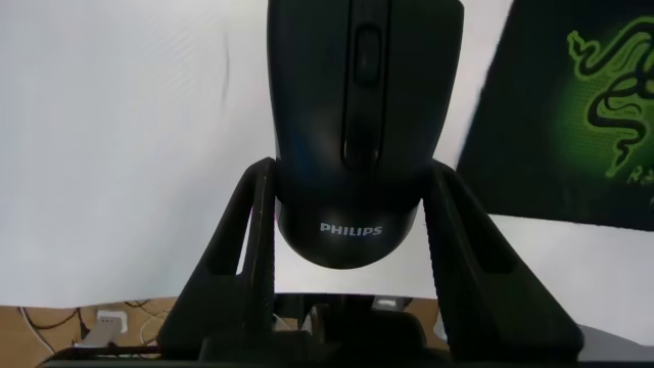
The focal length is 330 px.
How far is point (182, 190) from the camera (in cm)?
28.9
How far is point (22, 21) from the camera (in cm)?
23.0
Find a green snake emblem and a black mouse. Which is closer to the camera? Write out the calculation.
Green snake emblem: pixel (623, 61), depth ≈ 28.1 cm
Black mouse: pixel (364, 52), depth ≈ 8.8 cm
Comparison: 8.8 < 28.1
Answer: black mouse
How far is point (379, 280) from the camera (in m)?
0.349
